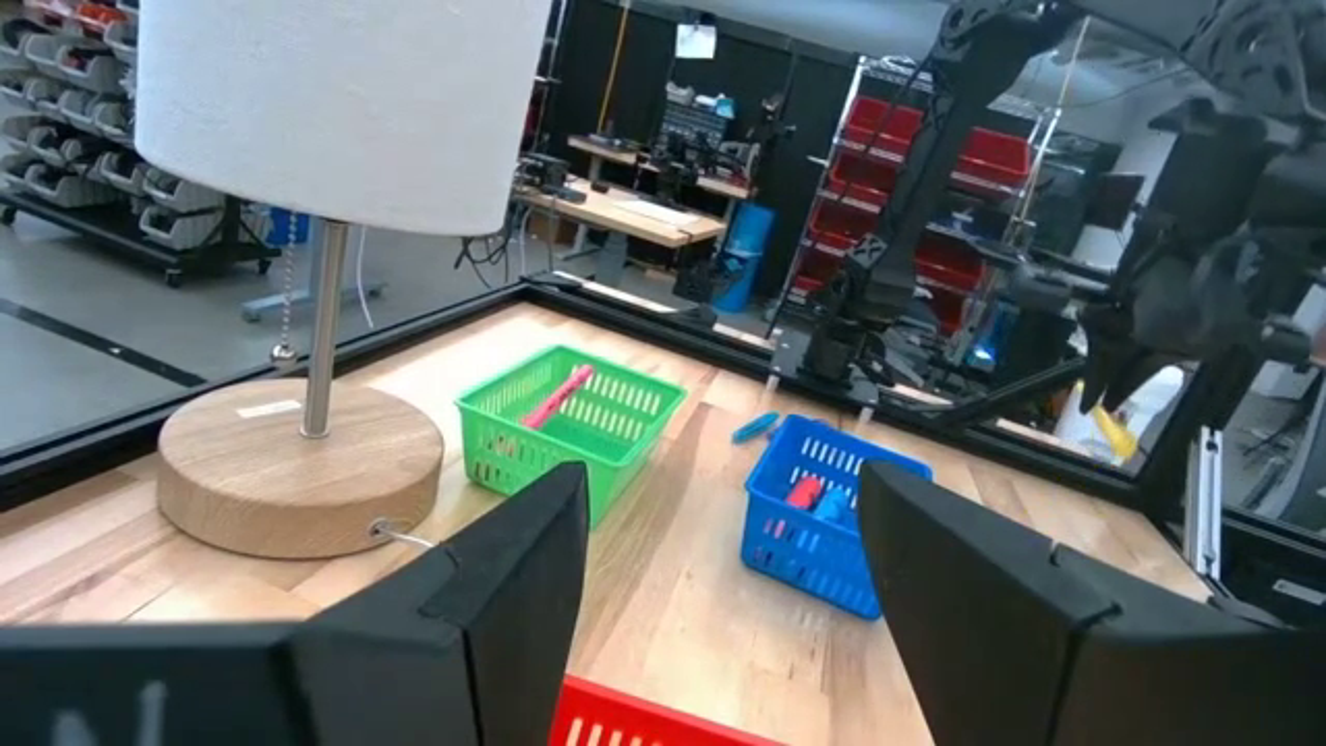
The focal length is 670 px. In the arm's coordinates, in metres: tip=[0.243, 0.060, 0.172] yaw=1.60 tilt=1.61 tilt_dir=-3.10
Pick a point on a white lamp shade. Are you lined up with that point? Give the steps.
White lamp shade: at (334, 106)
Going straight down, the gripper lands: below the picture
Error right in the picture ≈ -0.158 m
Error up in the picture ≈ 0.182 m
Picture right, in the arm's axes = (cos(yaw), sin(yaw)) = (cos(1.60), sin(1.60)) = (-0.029, 1.000)
Picture up, in the arm's axes = (-sin(yaw), cos(yaw)) = (-1.000, -0.029)
Move = error right · picture right + error up · picture up = -0.158 · (-0.029, 1.000) + 0.182 · (-1.000, -0.029) = (-0.177, -0.163) m
New position = tip + move = (0.243, 0.060) + (-0.177, -0.163) = (0.066, -0.103) m
Length of the move = √((-0.177)² + (-0.163)²) = 0.241 m
Lined up (within 0.02 m)? 0.241 ≥ 0.02, so no
